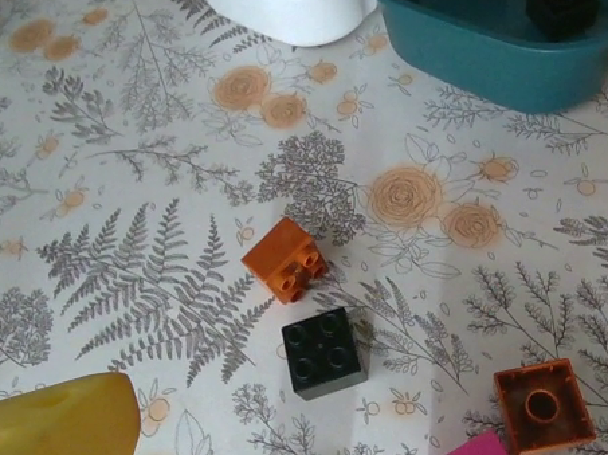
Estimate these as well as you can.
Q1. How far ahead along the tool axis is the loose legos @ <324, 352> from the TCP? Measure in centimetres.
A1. 11.4

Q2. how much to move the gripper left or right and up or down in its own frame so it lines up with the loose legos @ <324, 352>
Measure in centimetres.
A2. 2.3 to the left / 9.1 down

